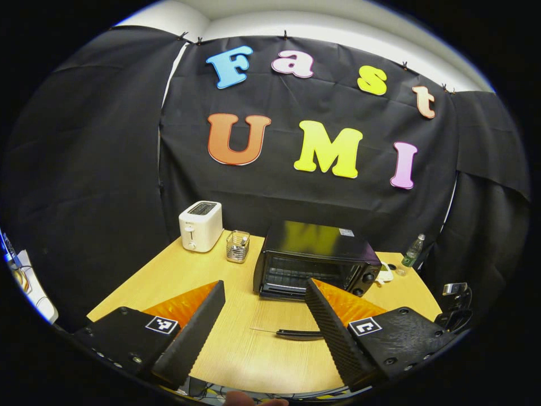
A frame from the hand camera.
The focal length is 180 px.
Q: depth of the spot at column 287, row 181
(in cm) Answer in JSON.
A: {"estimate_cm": 83.6}
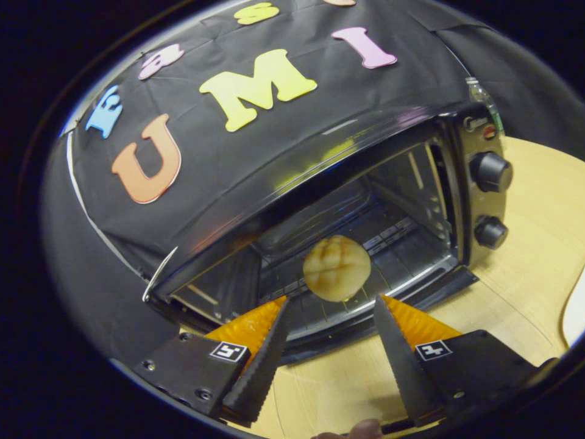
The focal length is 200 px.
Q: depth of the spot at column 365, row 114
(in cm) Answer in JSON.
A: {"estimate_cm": 52.9}
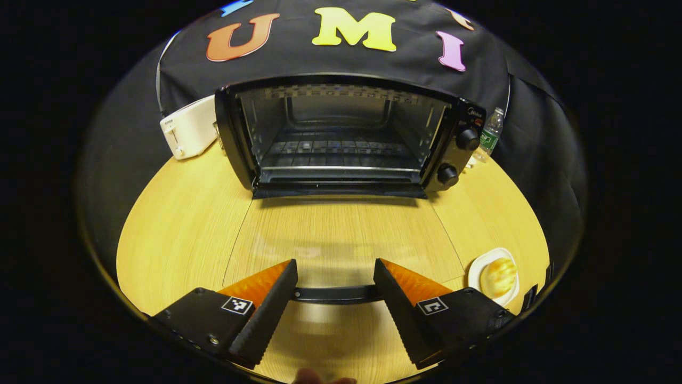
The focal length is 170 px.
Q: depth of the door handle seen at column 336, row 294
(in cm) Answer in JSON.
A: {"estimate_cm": 12.4}
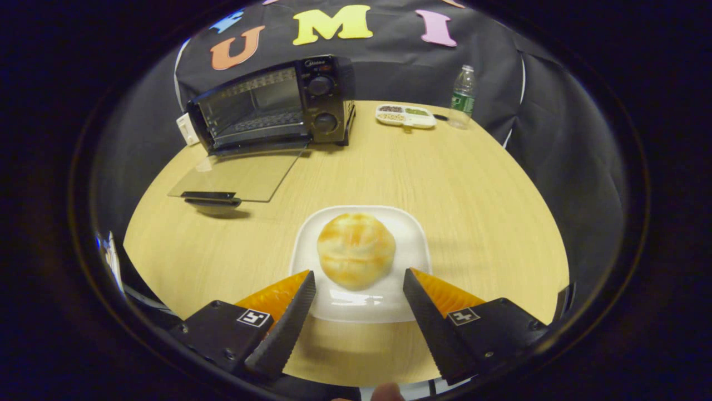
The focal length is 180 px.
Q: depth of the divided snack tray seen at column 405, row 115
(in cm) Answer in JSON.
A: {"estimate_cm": 38.4}
